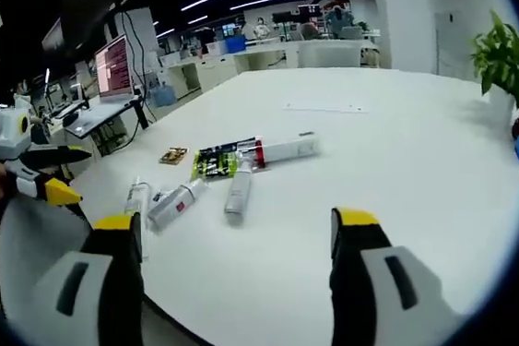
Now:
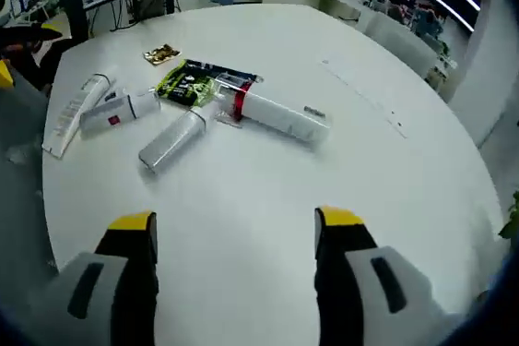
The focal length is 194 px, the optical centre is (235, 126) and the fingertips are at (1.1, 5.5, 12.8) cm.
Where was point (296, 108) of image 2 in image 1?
[294, 138]
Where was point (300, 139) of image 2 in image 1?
[308, 155]
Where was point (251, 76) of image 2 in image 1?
[252, 139]
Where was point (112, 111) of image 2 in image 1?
[175, 200]
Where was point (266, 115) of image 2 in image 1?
[281, 152]
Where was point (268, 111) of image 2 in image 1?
[280, 149]
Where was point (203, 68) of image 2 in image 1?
[215, 150]
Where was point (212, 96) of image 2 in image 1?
[238, 162]
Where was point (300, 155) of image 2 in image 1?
[314, 165]
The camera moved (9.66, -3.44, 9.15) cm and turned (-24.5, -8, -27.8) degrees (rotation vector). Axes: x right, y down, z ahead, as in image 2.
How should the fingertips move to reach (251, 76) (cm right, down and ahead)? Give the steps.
In image 1: (252, 139)
Lens distortion: small
Without the rotation = (252, 139) rotated by (24.5, 8, 27.8) degrees = (293, 70)
Parallax in x = 293 - 251 = 42 px
Pixels from centre = 293 - 235 = 58 px
Depth = (focal length * move right - pixels from centre * move ahead) / parallax = (194 * 9.66 - 58 * 9.15) / 42 = (1874.04 - 530.7) / 42 = 1343.34 / 42 = 32.0 cm
Right of the camera ~ 2.7 cm
Down from the camera ~ -8.5 cm
From the fingertips = (right, down, depth) - fingertips = (2.7, -8.5, 32.0) - (1.1, 5.5, 12.8) = (1.6, -14.0, 19.2) cm
If I closed now, would that point be between the fingertips? no
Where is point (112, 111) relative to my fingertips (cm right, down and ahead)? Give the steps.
In image 1: (175, 200)
Lens distortion: too large to triangulate
Depth by eye ~ 21.9 cm
Right of the camera ~ -16.3 cm
Down from the camera ~ -2.1 cm
From the fingertips = (right, down, depth) - fingertips = (-16.3, -2.1, 21.9) - (1.1, 5.5, 12.8) = (-17.4, -7.6, 9.1) cm
If I closed now, would that point be between the fingertips? no
